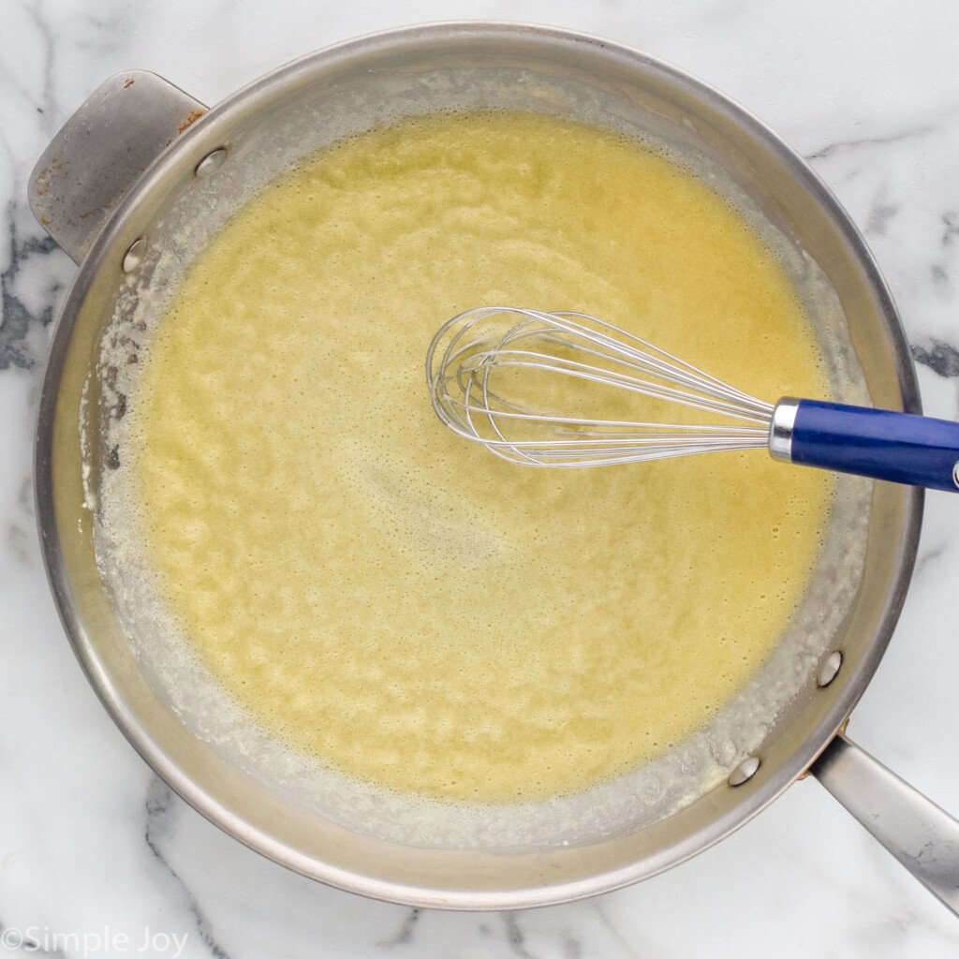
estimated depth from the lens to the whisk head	55.9 centimeters
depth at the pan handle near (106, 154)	52.2 centimeters
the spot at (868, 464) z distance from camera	46.6 centimeters
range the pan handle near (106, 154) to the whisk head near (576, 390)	19.3 centimeters
